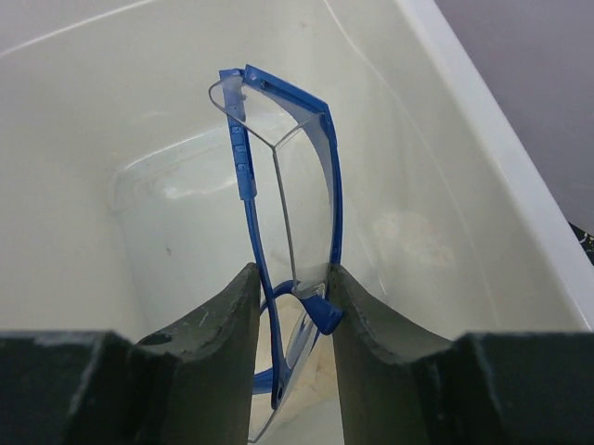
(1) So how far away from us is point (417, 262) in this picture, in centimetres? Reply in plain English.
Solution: The camera sees point (417, 262) at a depth of 21.6 centimetres.
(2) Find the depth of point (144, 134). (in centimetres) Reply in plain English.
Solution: Seen from the camera, point (144, 134) lies at a depth of 28.8 centimetres.
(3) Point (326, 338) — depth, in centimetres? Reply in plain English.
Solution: The distance from the camera to point (326, 338) is 26.8 centimetres.
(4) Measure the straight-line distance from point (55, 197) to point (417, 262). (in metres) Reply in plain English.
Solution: distance from point (55, 197) to point (417, 262) is roughly 0.232 metres
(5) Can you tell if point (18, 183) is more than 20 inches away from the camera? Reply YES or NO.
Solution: NO.
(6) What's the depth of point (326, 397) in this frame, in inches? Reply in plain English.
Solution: The camera sees point (326, 397) at a depth of 10.4 inches.
